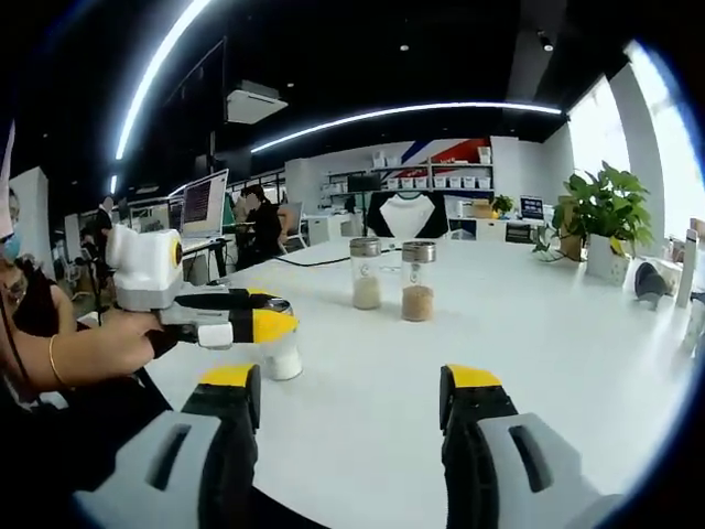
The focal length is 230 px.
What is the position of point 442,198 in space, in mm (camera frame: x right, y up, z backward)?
(517, 363, -1193)

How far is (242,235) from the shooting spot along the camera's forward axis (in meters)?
2.141

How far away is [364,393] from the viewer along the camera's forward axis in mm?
214

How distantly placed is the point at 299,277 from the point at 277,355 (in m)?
0.417

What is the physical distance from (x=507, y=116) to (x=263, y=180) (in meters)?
5.846

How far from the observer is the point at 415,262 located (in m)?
0.333

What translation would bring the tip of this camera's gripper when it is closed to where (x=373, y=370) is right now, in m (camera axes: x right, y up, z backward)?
(0.017, -0.070, -0.122)

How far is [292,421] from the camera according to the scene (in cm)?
17.7

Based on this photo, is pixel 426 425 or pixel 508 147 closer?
pixel 426 425

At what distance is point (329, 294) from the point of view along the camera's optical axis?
0.495m

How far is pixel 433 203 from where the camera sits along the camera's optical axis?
1.217 meters

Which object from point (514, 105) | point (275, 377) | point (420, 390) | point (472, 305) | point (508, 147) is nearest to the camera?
point (420, 390)

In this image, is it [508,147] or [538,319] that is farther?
[508,147]

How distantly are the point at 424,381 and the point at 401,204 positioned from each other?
1.201 m

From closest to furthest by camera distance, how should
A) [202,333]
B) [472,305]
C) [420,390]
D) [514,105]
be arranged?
[202,333] → [420,390] → [472,305] → [514,105]

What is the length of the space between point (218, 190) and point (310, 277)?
47.3cm

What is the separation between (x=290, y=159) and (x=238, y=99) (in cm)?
302.9

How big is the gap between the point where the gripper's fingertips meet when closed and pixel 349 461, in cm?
10.1

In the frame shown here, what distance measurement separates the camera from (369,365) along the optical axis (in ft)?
0.855

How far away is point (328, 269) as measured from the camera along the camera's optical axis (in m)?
0.695

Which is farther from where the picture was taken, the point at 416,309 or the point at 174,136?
the point at 174,136

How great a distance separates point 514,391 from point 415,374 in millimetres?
119

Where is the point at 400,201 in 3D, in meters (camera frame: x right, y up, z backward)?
(0.297, 0.368, -1.308)

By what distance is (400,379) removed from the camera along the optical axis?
229 millimetres

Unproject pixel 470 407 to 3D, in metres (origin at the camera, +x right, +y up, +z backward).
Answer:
(0.044, -0.053, -0.065)

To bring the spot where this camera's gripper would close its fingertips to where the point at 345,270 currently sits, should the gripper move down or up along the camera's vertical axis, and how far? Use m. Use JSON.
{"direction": "up", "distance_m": 0.036}

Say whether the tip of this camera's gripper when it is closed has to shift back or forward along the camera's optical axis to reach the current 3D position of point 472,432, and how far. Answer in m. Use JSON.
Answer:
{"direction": "back", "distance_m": 0.077}
